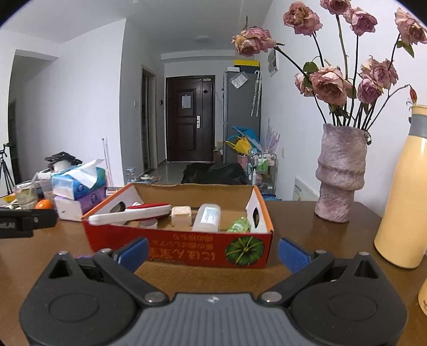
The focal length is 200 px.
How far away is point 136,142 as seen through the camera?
3062mm

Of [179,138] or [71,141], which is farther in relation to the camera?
[179,138]

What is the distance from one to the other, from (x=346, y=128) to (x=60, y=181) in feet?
2.272

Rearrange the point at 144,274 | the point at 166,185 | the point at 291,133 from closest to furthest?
the point at 144,274, the point at 166,185, the point at 291,133

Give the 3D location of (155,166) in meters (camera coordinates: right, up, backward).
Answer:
(-1.205, 0.521, -3.947)

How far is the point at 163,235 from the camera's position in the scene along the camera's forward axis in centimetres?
28.5

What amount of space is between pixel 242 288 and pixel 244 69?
3111 mm

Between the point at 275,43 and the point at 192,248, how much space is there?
383 mm

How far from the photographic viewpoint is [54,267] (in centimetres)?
6.1

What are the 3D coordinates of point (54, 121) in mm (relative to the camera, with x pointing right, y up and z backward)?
(-2632, 1162, -2292)

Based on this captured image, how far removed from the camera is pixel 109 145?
2490 mm

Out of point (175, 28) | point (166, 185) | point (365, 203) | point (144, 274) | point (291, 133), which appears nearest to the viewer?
point (144, 274)

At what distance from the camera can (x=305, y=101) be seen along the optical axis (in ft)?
3.850

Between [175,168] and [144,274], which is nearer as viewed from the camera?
[144,274]

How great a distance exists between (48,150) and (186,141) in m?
3.105

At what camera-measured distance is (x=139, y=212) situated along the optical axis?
0.364 m

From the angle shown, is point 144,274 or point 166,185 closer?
point 144,274

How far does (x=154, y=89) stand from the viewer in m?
3.623

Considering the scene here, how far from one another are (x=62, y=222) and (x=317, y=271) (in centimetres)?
56.3

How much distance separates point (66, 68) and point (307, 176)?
3595 millimetres

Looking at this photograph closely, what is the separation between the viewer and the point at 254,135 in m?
2.414

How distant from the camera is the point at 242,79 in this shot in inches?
101.72

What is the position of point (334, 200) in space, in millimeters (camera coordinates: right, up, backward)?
(296, -20, -427)
